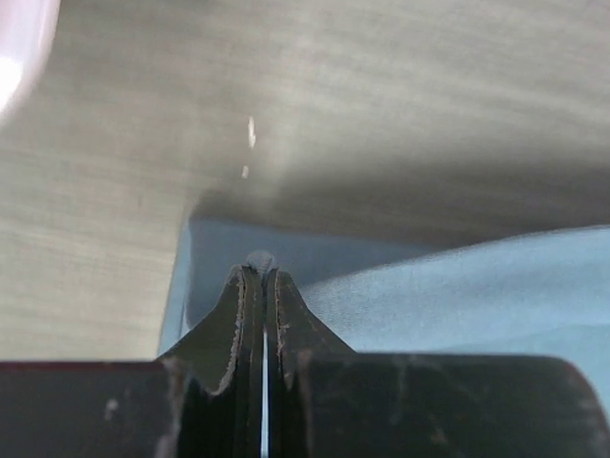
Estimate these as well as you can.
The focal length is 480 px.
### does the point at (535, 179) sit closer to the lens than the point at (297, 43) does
No

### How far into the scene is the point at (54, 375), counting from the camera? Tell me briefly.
32 millimetres or so.

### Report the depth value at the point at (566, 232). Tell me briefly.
254 millimetres, roughly.

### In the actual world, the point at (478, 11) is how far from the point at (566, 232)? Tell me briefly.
About 120 millimetres.

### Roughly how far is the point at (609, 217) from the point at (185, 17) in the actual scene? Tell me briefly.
About 231 millimetres.

